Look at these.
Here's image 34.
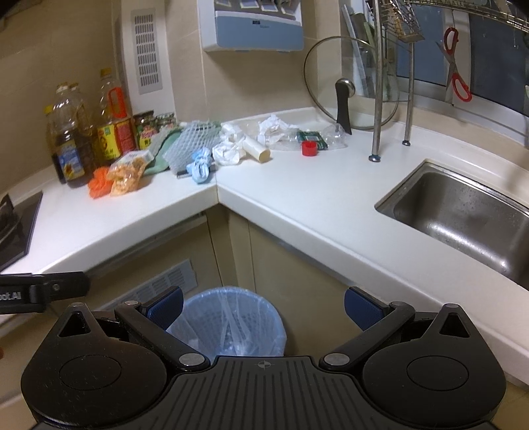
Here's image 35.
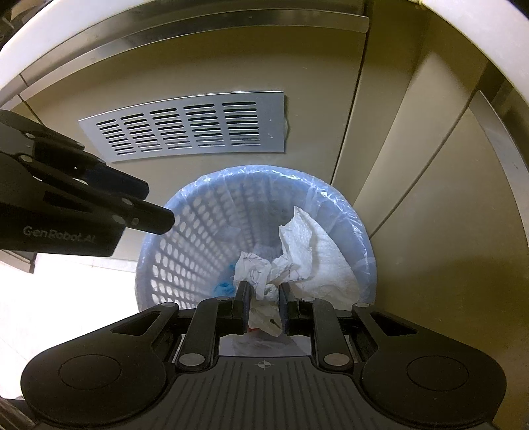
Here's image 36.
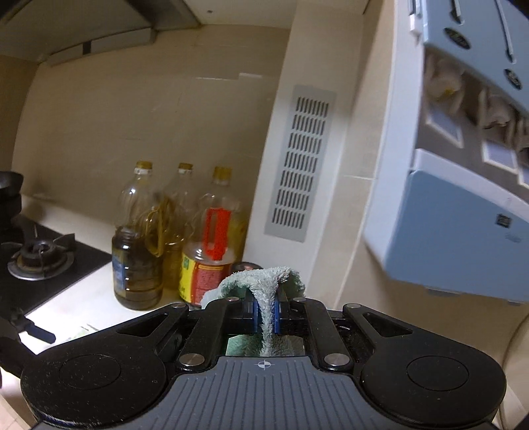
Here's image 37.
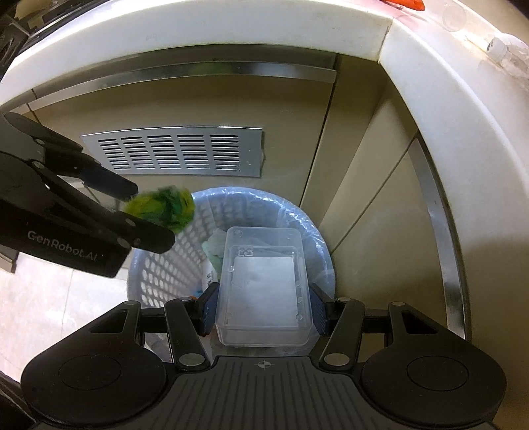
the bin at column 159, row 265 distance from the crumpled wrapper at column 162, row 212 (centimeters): 17
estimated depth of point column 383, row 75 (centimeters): 16
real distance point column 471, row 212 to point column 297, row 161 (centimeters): 22
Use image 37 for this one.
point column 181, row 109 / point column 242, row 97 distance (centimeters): 6
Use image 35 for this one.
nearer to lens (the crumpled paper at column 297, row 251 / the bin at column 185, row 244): crumpled paper
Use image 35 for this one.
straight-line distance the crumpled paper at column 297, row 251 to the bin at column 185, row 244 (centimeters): 19
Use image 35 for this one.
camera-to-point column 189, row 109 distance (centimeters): 20
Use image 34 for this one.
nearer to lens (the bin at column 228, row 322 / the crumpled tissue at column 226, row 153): crumpled tissue
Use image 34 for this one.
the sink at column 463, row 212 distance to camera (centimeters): 49
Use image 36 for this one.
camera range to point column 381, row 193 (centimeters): 20
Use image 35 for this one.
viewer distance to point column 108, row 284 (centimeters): 88
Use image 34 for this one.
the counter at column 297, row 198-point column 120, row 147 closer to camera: counter at column 297, row 198
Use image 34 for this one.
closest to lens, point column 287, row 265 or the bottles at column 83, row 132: point column 287, row 265
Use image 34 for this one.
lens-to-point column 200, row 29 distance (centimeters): 44
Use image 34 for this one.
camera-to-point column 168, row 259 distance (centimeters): 44
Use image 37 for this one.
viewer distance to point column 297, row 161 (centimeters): 27
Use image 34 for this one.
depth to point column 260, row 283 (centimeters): 52
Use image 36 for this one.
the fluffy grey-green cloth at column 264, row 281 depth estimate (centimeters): 12
